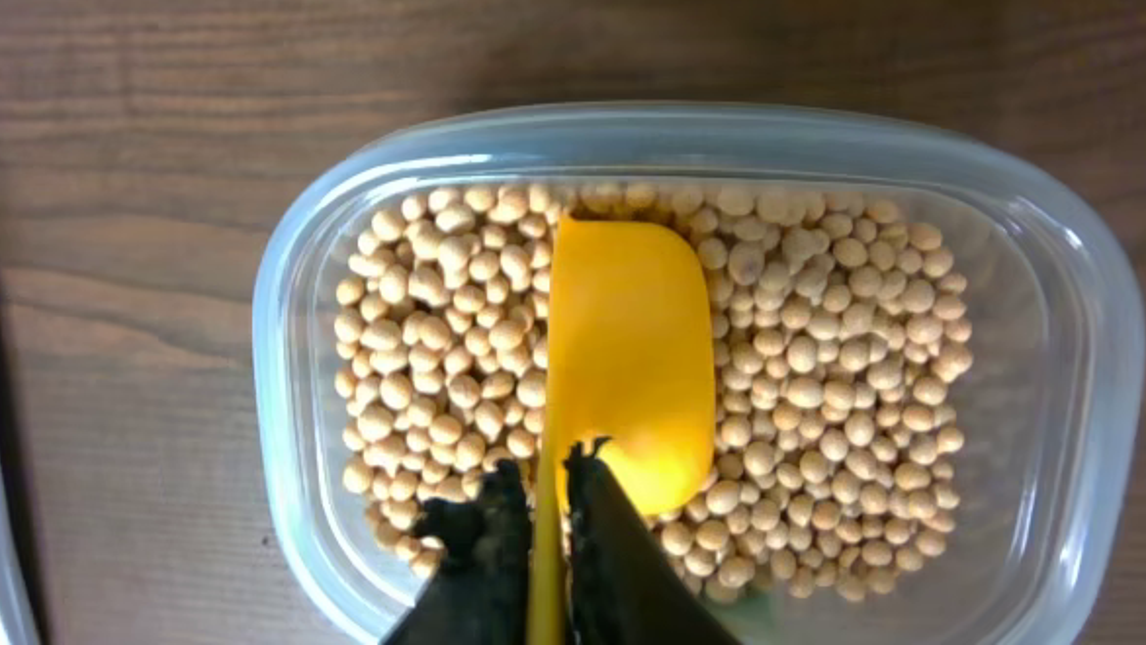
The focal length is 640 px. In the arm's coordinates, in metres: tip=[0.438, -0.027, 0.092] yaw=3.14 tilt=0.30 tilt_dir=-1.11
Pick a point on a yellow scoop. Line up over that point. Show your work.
Yellow scoop: at (632, 384)
Going straight down, the gripper lands at: (556, 418)
Gap right in the image ≈ 0.016 m
Gap up in the image ≈ 0.015 m
Image right, in the arm's axes = (cos(yaw), sin(yaw)) = (cos(3.14), sin(3.14)) = (-1.000, 0.002)
Image up, in the arm's axes = (-sin(yaw), cos(yaw)) = (-0.002, -1.000)
Move = gap right × image right + gap up × image up = 0.016 × (-1.000, 0.002) + 0.015 × (-0.002, -1.000) = (-0.016, -0.015) m
Goal = tip + move = (0.438, -0.027) + (-0.016, -0.015) = (0.422, -0.042) m
Distance to move = √((-0.016)² + (-0.015)²) = 0.022 m
Already lined up (within 0.02 m)? 0.022 ≥ 0.02, so no
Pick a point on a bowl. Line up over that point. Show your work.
Bowl: at (1049, 393)
Going straight down, the gripper lands at: (556, 418)
Gap right in the image ≈ 0.091 m
Gap up in the image ≈ 0.012 m
Image right, in the arm's axes = (cos(yaw), sin(yaw)) = (cos(3.14), sin(3.14)) = (-1.000, 0.002)
Image up, in the arm's axes = (-sin(yaw), cos(yaw)) = (-0.002, -1.000)
Move = gap right × image right + gap up × image up = 0.091 × (-1.000, 0.002) + 0.012 × (-0.002, -1.000) = (-0.091, -0.012) m
Goal = tip + move = (0.438, -0.027) + (-0.091, -0.012) = (0.347, -0.039) m
Distance to move = √((-0.091)² + (-0.012)²) = 0.092 m
Already lined up (within 0.02 m)? 0.092 ≥ 0.02, so no
